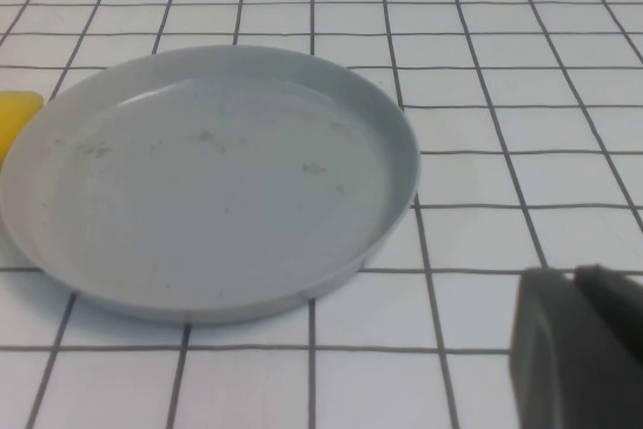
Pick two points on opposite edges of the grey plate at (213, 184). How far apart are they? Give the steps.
True size ~ 19.1 cm
Edges: (0, 191), (416, 178)
Size in the image = sqrt((416 - 0)**2 + (191 - 178)**2) = 416 px
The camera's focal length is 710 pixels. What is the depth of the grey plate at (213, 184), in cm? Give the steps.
Distance from the camera = focal length * true size / size in the image = 710 * 19.1 / 416 = 32.6 cm
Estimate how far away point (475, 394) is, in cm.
26.9
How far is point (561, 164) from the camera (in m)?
0.376
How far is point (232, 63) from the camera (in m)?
0.424
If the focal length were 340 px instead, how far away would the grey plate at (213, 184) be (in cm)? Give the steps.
Distance from the camera = focal length * true size / size in the image = 340 * 19.1 / 416 = 15.6 cm
